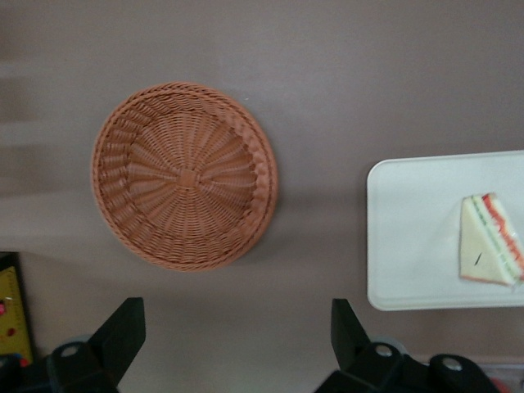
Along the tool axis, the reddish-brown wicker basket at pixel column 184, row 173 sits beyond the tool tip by 37 cm.
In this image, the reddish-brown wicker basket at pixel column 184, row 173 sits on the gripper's left.
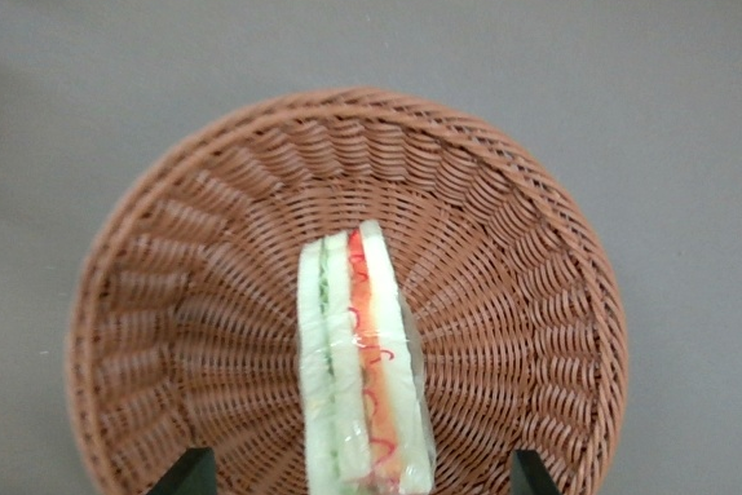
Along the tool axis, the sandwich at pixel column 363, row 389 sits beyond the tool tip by 4 cm.
